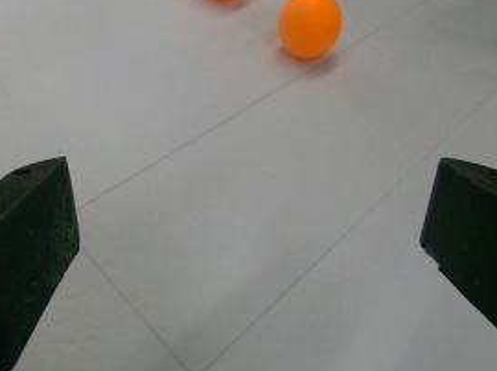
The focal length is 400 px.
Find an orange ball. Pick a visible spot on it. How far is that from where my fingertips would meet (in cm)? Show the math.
Where the fingertips would meet: pixel (242, 193), depth: about 10.8 cm
Orange ball: pixel (310, 19), depth: about 23.9 cm
Ahead = object depth - fingertip depth = 23.9 - 10.8 = 13.1 cm
Right of the fingertips: about 4.7 cm
Down from the fingertips: about -11.1 cm
Distance = sqrt(ahead^2 + right^2 + down^2) = sqrt(13.1^2 + 4.7^2 + (-11.1)^2) = 17.8 cm
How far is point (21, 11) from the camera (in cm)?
28.8
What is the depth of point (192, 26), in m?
0.285
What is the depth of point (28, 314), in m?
0.077
